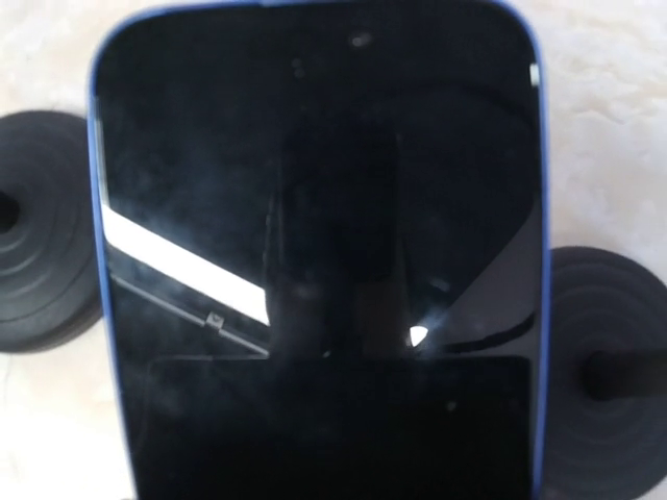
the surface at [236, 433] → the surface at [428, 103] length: 5.9 cm
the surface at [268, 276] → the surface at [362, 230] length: 1.5 cm
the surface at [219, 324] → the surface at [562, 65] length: 24.5 cm
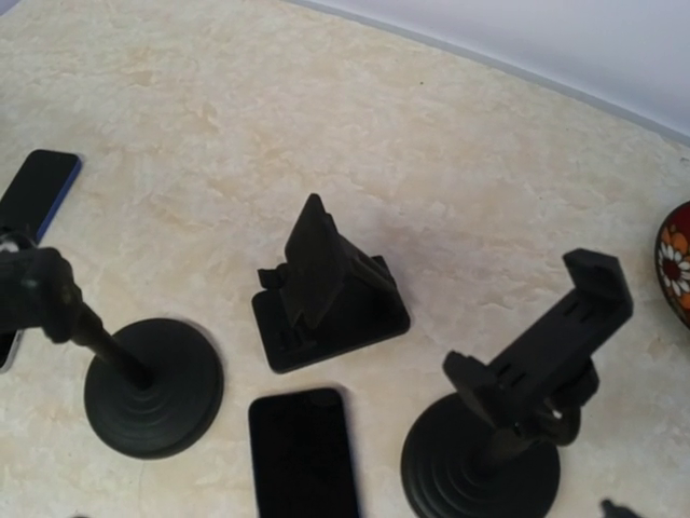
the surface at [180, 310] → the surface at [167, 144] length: 19.1 cm
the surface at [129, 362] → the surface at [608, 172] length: 45.2 cm
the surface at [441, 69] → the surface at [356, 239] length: 23.4 cm
